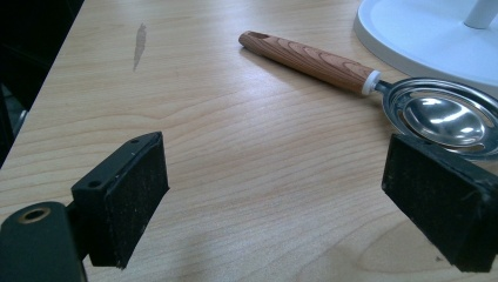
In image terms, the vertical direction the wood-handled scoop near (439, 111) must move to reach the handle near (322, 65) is up.
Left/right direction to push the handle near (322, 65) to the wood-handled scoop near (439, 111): right.
